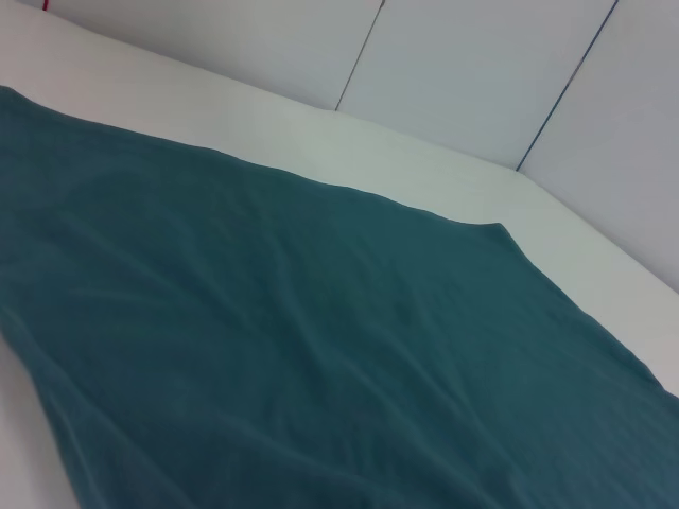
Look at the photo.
The surface at x=359, y=76 appears at a camera distance of 915 mm.
The camera is separated from the surface at x=88, y=50 by 686 mm.
From the lens, the surface at x=207, y=229 is about 441 mm away.
Of the surface at x=164, y=159 and the surface at x=645, y=349, the one sitting further away is the surface at x=645, y=349.
The distance from the camera to the surface at x=309, y=300 is 416 mm.
